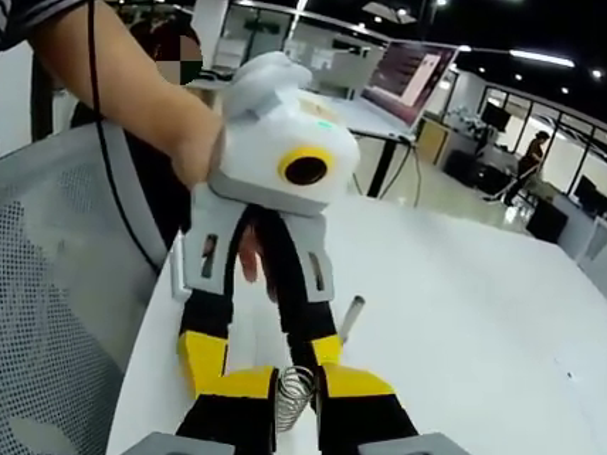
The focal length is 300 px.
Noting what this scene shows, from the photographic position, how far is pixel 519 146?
4.348 m

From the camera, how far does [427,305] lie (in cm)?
37.9

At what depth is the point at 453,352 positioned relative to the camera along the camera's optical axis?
310 millimetres

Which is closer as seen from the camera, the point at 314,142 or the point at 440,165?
the point at 314,142

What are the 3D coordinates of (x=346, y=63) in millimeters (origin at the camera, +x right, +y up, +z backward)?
(812, 2973, -4832)

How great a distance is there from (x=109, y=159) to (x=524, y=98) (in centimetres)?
640.3

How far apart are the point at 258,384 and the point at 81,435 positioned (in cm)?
20.1

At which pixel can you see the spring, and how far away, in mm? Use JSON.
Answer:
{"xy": [292, 397], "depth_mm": 115}

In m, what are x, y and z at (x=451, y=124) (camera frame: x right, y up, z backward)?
(2.422, 1.692, -4.280)

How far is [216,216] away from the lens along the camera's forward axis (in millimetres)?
162

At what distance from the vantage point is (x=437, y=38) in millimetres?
4414

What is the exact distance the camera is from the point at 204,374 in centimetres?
12.4

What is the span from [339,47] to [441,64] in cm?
513.9

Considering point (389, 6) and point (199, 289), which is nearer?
point (199, 289)

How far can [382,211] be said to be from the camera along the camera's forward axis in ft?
2.020

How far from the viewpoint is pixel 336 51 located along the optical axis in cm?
475.9

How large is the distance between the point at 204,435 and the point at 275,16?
19.415 feet

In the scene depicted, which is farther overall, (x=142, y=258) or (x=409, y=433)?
(x=142, y=258)
